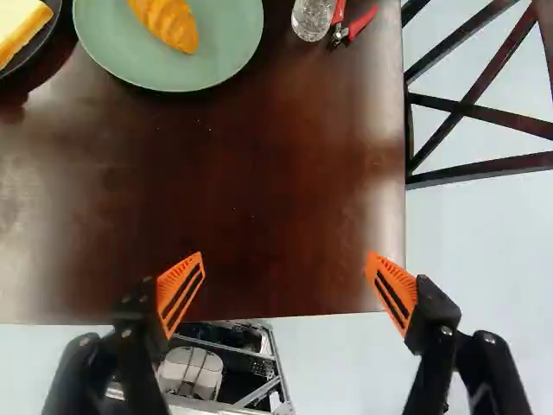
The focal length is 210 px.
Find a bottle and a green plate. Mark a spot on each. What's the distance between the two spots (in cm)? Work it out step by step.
Bottle: pixel (312, 15), depth ≈ 29.2 cm
Green plate: pixel (114, 38), depth ≈ 27.2 cm
Difference across the image ≈ 27.8 cm
Depth difference = 29.2 − 27.2 = 2.0 cm
Straight-line distance = √(difference across the image² + depth difference²) = √(27.8² + 2.0²) = 27.9 cm
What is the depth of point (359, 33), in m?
0.346
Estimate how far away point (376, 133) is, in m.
0.343
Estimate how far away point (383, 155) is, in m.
0.343
